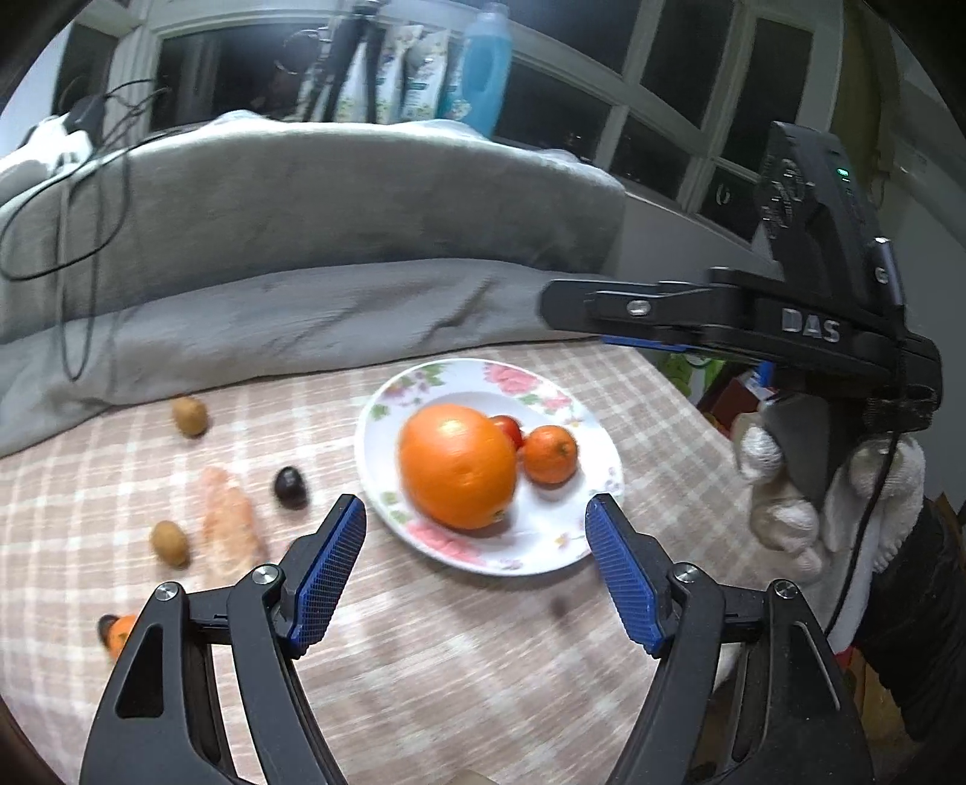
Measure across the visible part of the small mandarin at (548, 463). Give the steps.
Actual size ≈ 4.3 cm
Opposite edges: (548, 425), (548, 488)
Apparent size = 488 − 425 = 63 px
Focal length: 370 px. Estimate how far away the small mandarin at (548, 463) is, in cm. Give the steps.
Depth = focal length × actual size / apparent size = 370 × 4.3 / 63 = 25.3 cm
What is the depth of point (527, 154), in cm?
31.4
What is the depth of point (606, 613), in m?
0.192
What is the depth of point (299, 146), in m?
0.210
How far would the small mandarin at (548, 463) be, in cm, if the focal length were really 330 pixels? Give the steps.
Depth = focal length × actual size / apparent size = 330 × 4.3 / 63 = 22.5 cm
